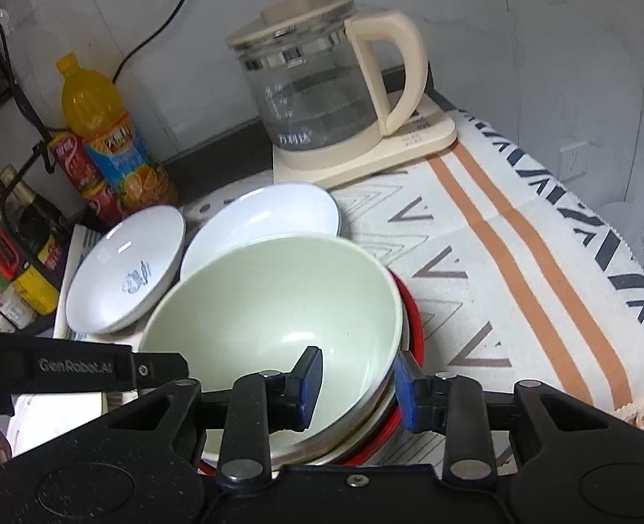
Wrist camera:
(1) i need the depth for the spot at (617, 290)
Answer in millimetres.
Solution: 239 millimetres.
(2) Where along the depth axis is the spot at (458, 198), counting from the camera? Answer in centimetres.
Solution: 37.2 centimetres.
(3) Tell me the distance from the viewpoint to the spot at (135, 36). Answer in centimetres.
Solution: 44.1 centimetres.
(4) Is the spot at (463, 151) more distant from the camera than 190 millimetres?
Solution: Yes.
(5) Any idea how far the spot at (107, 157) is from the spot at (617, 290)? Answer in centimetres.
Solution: 59.7 centimetres.
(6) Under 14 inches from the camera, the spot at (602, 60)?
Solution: No.
